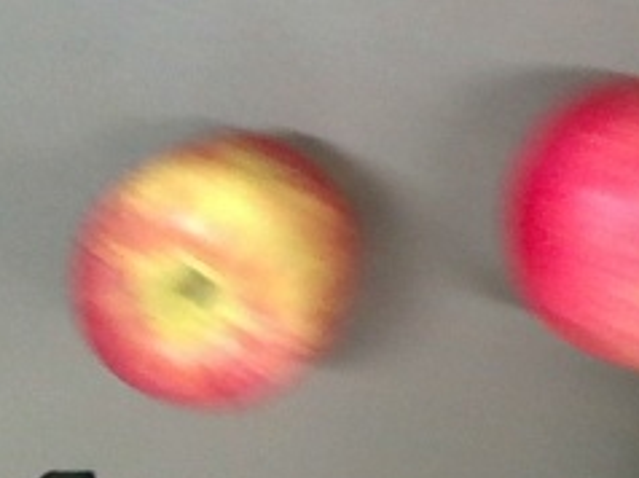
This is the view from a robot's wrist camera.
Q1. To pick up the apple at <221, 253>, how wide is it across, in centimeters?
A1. about 7.7 cm

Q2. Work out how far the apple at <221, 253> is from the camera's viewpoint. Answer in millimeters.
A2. about 264 mm

